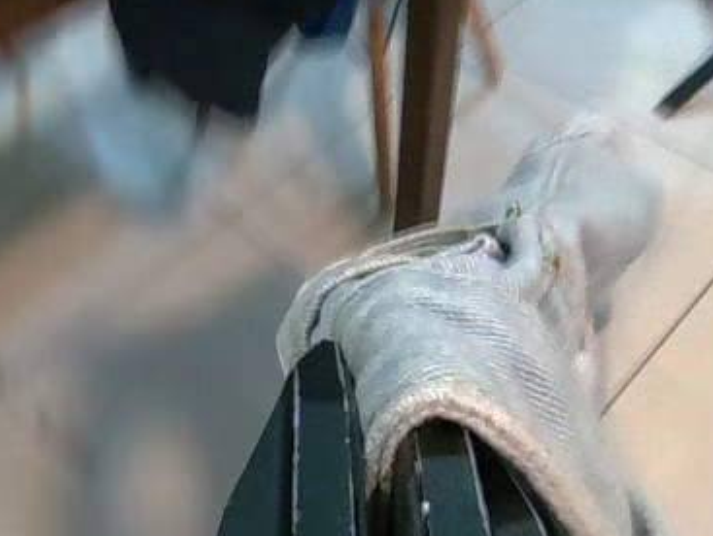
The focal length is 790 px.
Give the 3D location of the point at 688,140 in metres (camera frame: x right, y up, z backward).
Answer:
(0.487, 0.187, -1.188)

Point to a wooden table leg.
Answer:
(432, 6)

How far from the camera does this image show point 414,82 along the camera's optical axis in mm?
759

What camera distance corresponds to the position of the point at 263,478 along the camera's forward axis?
80mm

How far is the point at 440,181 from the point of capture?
0.86m

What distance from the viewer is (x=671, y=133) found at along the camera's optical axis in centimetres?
120.1

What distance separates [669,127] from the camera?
120.7 cm

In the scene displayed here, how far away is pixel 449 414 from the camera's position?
0.271 feet

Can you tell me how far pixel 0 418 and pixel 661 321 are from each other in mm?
830

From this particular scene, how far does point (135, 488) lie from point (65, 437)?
11.8 centimetres

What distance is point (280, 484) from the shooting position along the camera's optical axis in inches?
3.07

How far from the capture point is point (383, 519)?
0.08 meters

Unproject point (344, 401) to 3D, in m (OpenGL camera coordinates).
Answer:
(-0.001, -0.014, -0.086)
